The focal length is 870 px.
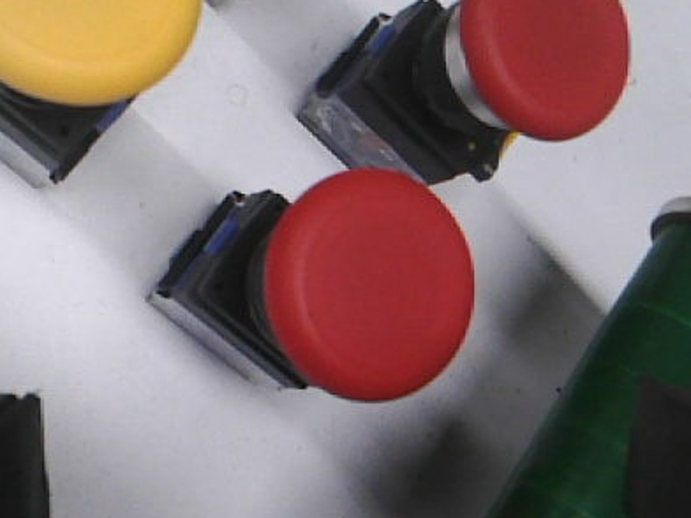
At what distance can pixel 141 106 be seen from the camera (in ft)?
0.67

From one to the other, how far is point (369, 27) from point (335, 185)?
0.280ft

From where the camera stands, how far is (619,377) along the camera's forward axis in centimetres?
17.8

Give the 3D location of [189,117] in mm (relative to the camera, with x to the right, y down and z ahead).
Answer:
(-38, -34, 209)

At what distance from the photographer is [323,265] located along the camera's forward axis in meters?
0.14

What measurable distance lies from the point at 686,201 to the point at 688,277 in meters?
0.02

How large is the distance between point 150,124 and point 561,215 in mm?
122

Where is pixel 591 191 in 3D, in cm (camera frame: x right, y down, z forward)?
(7.4, -2.0, 26.2)

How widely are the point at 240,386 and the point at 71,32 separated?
108mm

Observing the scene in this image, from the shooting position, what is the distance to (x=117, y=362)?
0.20 metres

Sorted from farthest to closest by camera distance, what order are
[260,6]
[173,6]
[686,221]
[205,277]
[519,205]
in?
[519,205], [260,6], [686,221], [205,277], [173,6]

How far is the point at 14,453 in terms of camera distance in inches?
4.07

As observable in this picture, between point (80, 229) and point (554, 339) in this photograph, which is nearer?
point (80, 229)

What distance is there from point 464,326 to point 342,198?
0.102 ft

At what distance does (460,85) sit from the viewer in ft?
0.55

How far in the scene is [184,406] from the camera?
20.4 cm

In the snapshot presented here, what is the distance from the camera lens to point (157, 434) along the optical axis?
0.20m

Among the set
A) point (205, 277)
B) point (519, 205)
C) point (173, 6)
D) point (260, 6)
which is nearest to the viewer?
point (173, 6)

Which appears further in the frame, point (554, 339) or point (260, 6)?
point (554, 339)

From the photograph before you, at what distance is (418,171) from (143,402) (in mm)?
84

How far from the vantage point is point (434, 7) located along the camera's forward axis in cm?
19.7

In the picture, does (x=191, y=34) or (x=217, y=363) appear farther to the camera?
(x=217, y=363)

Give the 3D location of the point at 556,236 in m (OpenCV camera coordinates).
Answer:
(0.062, -0.006, 0.255)
